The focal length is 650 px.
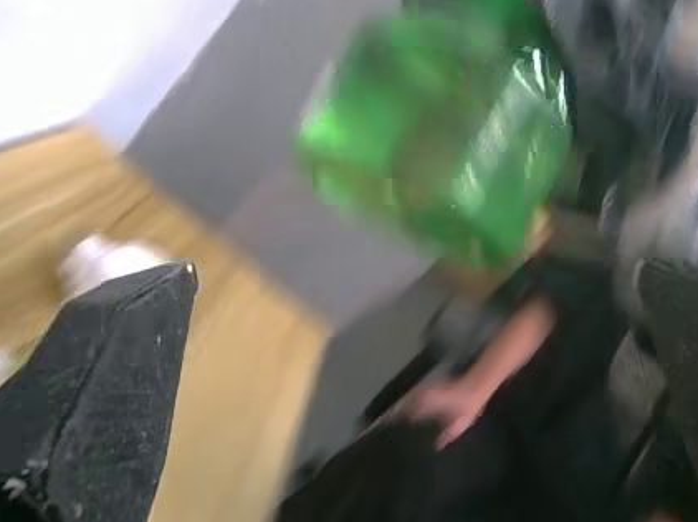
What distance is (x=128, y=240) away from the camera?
505 millimetres

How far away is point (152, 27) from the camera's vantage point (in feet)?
1.820

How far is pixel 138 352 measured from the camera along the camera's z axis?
80 millimetres

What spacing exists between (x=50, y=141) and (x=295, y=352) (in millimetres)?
264

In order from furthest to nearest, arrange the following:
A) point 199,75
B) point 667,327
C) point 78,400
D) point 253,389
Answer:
point 199,75
point 253,389
point 667,327
point 78,400

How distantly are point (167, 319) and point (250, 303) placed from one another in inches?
19.01

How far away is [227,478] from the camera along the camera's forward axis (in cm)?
47.0

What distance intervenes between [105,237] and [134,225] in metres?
0.042

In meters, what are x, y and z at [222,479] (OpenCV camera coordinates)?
(-0.087, 0.152, 0.463)

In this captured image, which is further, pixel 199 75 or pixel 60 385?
pixel 199 75

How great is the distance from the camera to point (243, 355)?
509mm

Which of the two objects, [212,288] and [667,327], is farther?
[212,288]

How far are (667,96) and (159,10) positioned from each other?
0.458 meters

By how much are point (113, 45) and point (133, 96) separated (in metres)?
0.156

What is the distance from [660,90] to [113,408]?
0.569 feet

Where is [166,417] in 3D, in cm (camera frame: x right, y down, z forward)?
(-2.4, 2.1, 8.9)

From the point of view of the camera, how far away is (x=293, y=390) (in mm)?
524

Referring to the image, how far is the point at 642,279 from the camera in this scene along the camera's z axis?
0.346 feet

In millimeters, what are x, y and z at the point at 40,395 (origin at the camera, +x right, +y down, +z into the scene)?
(-31, 13, 66)

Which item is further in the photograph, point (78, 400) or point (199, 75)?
point (199, 75)

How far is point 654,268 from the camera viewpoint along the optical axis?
4.07 inches

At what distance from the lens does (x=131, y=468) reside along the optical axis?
7.6cm

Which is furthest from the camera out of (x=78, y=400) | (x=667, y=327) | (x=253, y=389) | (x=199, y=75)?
(x=199, y=75)
